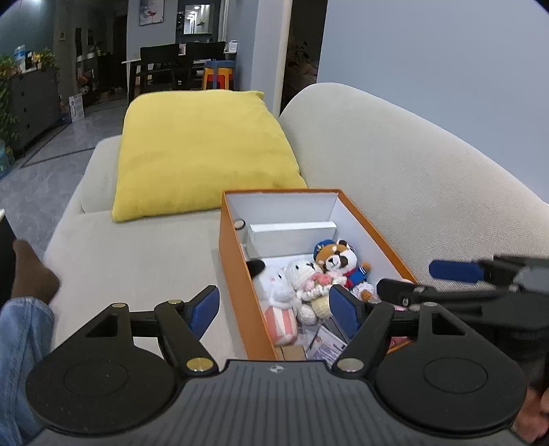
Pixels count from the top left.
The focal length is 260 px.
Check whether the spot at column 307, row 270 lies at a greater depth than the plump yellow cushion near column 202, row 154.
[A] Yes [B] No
B

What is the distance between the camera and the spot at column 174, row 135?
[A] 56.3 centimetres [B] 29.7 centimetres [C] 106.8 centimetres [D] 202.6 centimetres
A

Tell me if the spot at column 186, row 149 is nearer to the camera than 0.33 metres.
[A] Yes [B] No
B

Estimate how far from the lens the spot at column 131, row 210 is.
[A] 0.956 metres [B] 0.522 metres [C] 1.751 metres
B

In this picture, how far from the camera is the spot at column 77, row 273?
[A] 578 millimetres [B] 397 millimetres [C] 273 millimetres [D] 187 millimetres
B

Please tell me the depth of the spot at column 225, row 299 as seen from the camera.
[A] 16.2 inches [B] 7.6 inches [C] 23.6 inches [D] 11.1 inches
A

